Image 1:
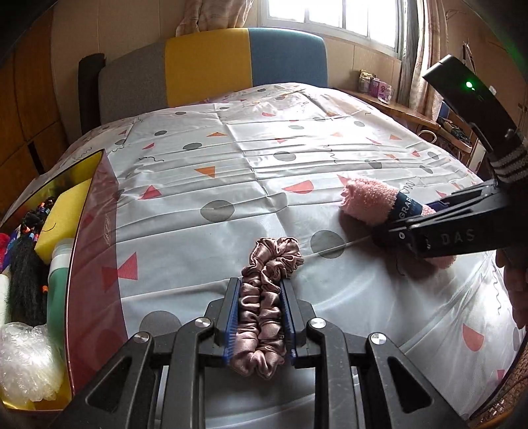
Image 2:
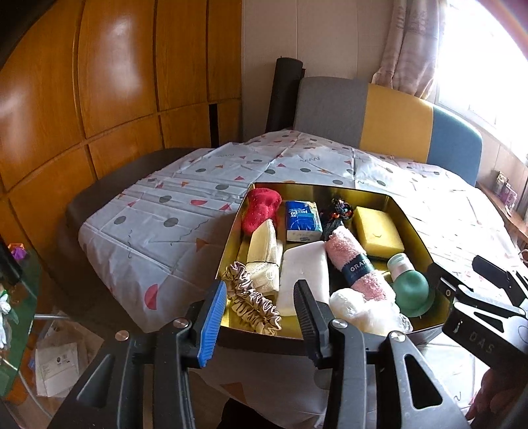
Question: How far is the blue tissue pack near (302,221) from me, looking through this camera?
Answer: About 0.301 m.

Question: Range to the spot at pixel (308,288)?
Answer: About 0.103 m.

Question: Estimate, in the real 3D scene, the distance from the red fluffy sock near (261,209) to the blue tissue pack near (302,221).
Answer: About 0.067 m.

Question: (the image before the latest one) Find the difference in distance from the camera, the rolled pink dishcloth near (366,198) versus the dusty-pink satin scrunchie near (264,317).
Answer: About 0.061 m.

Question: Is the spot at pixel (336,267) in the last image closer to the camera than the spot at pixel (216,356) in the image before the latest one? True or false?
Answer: False.

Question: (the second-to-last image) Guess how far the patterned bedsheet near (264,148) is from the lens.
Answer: About 0.278 m.

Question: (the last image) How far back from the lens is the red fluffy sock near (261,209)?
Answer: About 0.316 m.

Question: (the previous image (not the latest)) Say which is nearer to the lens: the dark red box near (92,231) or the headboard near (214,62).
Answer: The dark red box.

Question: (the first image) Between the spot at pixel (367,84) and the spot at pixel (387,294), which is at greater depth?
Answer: The spot at pixel (367,84).

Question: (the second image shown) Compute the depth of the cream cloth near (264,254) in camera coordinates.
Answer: About 0.255 m.

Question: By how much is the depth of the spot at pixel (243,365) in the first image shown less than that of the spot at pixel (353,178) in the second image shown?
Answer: 0.437 m.

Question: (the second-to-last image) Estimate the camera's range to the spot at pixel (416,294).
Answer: About 0.116 m.

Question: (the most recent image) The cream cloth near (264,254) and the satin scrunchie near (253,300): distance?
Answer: About 0.071 m.

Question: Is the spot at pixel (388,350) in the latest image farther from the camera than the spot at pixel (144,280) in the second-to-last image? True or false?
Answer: False.

